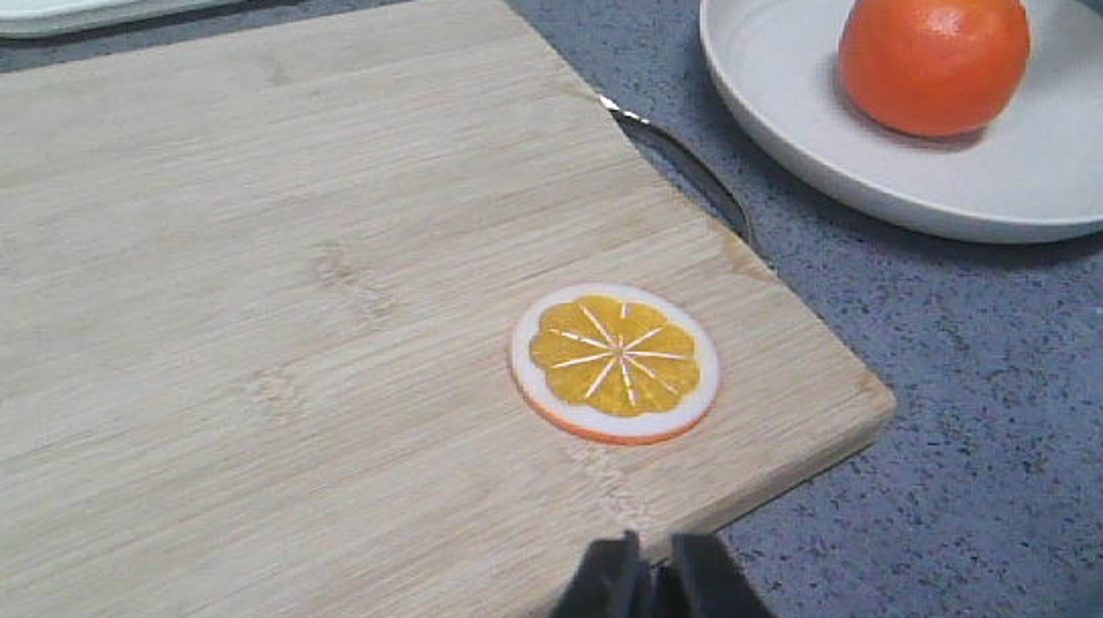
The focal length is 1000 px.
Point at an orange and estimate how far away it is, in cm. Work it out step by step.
Position in the image: (933, 49)
Edges: (845, 26), (1025, 71)
Size in the image = sqrt((1025 - 845)**2 + (71 - 26)**2) = 186 px
True size ~ 6.9 cm
Distance = focal length * true size / size in the image = 1000 * 6.9 / 186 = 37.1 cm
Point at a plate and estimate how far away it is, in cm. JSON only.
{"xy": [1091, 141], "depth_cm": 42.1}
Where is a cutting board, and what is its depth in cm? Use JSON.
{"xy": [292, 503], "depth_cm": 23.5}
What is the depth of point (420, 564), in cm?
23.0
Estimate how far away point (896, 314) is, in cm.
33.7
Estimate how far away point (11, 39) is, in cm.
34.9
